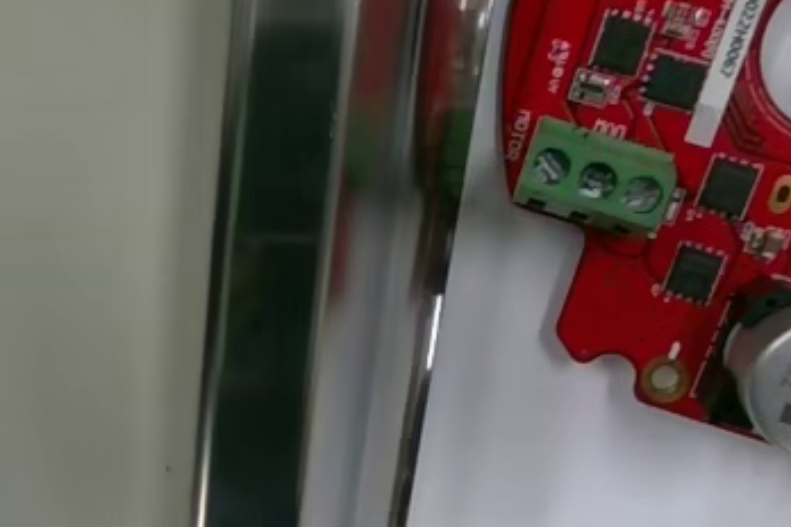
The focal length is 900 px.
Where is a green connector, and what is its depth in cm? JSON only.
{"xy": [583, 176], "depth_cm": 9.4}
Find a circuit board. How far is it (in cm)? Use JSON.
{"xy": [633, 80], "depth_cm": 10.3}
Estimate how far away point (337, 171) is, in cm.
8.1
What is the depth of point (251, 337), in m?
0.086
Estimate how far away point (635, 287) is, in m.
0.109
